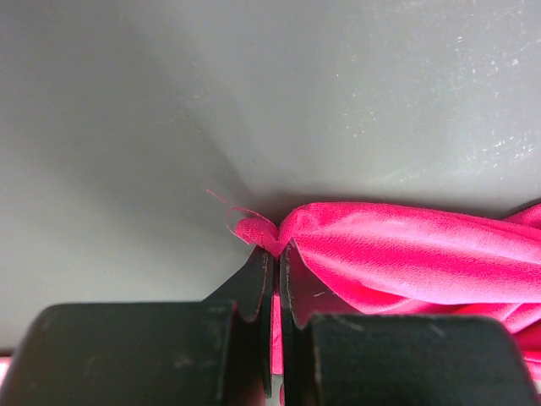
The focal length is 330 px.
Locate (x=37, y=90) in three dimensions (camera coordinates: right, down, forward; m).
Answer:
(-0.076, -0.036, 0.104)

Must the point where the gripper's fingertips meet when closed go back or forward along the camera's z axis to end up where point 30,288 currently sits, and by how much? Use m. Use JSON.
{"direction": "forward", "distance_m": 0.023}

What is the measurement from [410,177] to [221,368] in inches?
4.44

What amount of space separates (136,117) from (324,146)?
0.212ft

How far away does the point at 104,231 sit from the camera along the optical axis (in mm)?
145

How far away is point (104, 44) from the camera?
95mm

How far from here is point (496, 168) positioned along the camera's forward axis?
0.123 meters

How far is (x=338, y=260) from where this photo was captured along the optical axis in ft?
0.456

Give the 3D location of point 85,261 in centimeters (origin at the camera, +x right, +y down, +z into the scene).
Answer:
(-9.2, 2.8, 15.9)

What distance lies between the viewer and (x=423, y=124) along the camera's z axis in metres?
0.112

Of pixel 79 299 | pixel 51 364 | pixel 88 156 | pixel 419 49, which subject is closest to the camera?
pixel 51 364

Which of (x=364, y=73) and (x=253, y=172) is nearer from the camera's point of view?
(x=364, y=73)

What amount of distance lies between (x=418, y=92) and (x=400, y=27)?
2.1 cm

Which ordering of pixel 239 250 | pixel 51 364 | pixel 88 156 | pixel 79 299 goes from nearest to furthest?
pixel 51 364
pixel 88 156
pixel 239 250
pixel 79 299

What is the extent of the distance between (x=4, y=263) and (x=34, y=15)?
12.5 cm

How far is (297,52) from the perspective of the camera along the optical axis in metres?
0.096

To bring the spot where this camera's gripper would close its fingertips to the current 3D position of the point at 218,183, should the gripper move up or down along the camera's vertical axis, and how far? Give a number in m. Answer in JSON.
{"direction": "up", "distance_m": 0.027}

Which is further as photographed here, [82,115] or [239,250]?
[239,250]

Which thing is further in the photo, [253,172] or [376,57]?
[253,172]

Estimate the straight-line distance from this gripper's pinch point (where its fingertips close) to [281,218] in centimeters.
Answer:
1.6

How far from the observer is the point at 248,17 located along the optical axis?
3.55 inches

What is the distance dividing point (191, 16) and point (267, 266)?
76mm

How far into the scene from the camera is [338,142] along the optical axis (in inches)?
4.57

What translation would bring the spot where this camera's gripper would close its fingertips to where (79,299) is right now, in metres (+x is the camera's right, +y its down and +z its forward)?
(-0.108, 0.033, 0.030)

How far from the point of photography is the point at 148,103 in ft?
0.350

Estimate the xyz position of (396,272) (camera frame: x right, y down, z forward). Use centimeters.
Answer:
(5.2, 2.9, 14.0)

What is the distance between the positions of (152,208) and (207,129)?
45 mm
